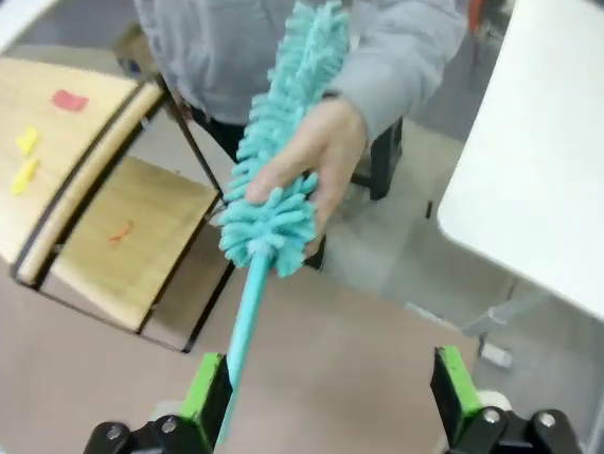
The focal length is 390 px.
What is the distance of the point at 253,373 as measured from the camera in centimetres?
53.5

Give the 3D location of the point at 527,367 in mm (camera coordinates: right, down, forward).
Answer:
(843, 513, 1207)

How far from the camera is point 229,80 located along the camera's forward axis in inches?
23.16

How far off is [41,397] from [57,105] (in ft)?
1.838

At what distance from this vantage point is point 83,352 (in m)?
0.596

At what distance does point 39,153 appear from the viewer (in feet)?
1.035

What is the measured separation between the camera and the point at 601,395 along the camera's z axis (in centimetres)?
107.5

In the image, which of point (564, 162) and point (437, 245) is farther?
point (437, 245)

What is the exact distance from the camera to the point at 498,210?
0.555 metres

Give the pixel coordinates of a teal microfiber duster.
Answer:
[300,74]

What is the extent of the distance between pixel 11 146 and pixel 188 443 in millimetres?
414

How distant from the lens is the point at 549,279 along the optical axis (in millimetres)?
496

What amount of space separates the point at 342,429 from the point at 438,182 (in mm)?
1281

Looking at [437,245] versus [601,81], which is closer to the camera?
[601,81]

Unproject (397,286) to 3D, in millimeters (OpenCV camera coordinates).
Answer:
(359, 222, 1405)

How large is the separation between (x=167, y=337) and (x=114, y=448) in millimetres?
540

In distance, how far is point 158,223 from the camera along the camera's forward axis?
48.1 cm

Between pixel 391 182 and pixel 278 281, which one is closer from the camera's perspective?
pixel 278 281
